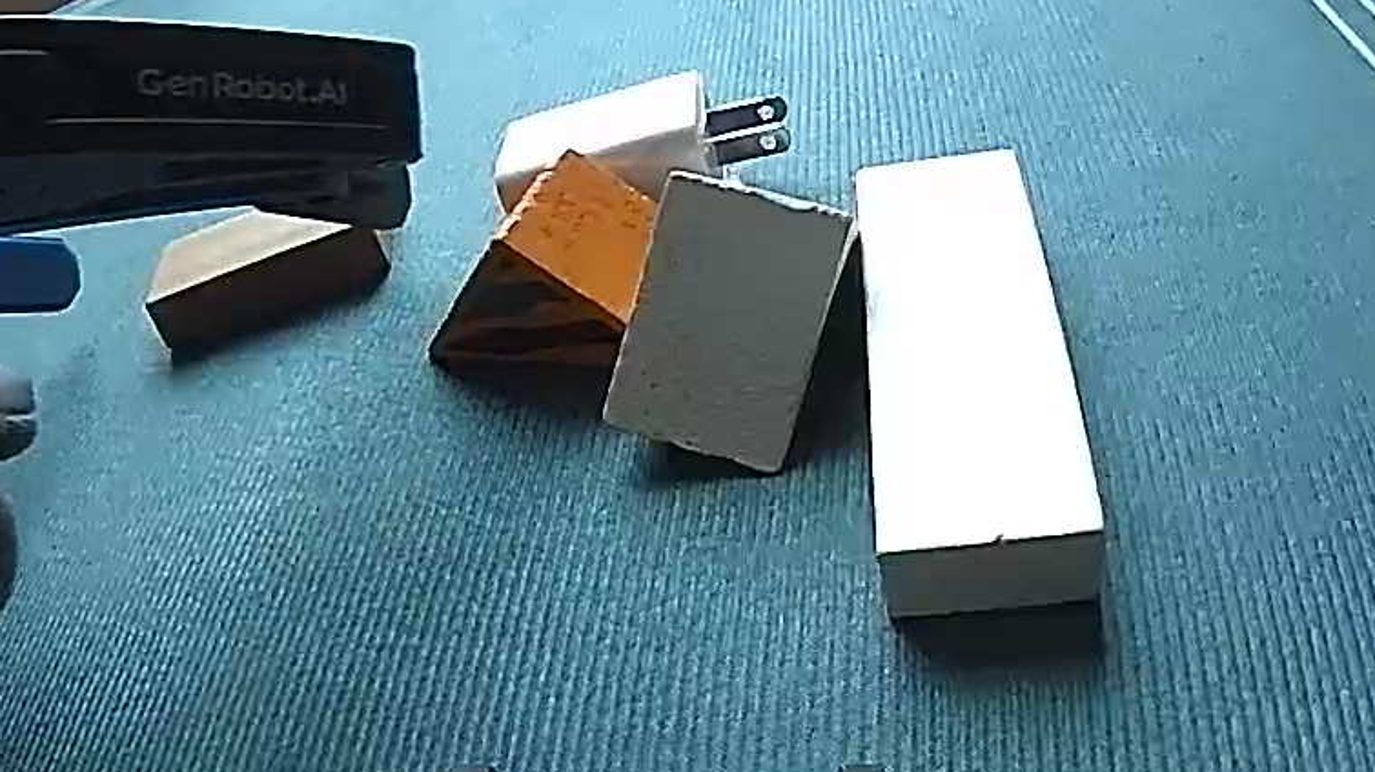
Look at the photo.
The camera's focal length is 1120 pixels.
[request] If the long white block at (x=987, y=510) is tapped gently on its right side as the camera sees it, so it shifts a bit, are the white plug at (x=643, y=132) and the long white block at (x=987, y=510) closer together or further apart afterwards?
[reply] closer together
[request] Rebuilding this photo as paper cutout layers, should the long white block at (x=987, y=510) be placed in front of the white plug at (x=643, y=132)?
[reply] yes
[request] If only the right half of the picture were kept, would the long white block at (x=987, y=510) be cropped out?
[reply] no
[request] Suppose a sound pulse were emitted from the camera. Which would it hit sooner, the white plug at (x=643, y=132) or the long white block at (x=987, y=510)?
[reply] the long white block
